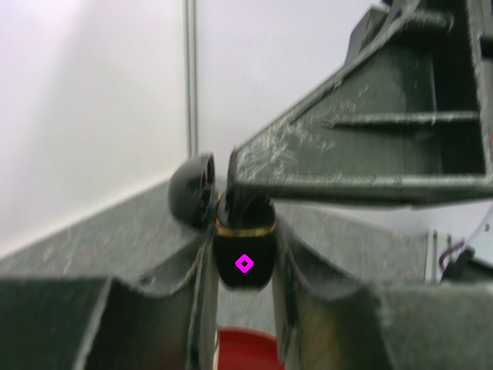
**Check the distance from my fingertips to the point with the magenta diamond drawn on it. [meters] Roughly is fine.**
0.04m away.

